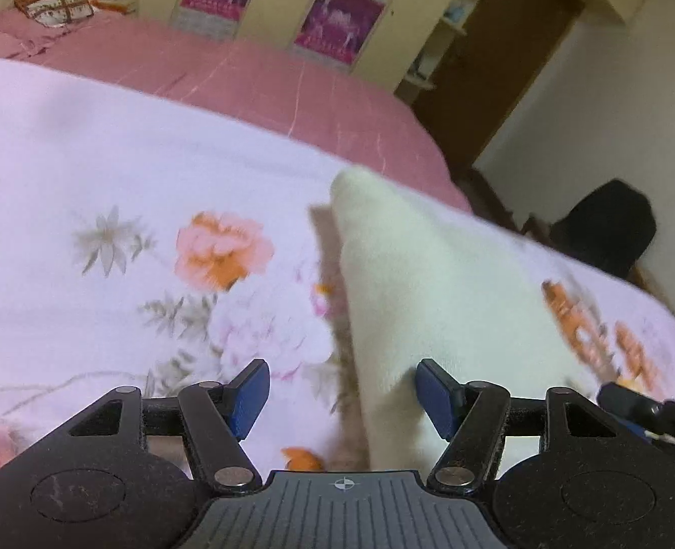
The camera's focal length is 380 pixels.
> Depth to the pink sheet near 254,75, please. Use m. Return JSON.
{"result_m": 1.16}
> Which is the more distant of the floral blanket near 92,170 and pixel 418,112? Return JSON.
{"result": "pixel 418,112"}
> Based on this photo, what's the distance between the pink sheet near 254,75 and the small cream-white garment near 424,276 in m? Return JSON.
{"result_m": 1.23}
> depth check: the small cream-white garment near 424,276 vs pixel 490,14, which is farther
Return JSON.
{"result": "pixel 490,14"}
> Looking at this photo, what's the depth of pixel 199,236 in m? Return JSON.
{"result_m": 0.22}
> is pixel 314,22 more distant from the lens than pixel 404,232
Return JSON.
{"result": true}
> Say how far pixel 404,232 is from the floral blanket near 92,170. Use m. Return JSON.
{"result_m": 0.21}
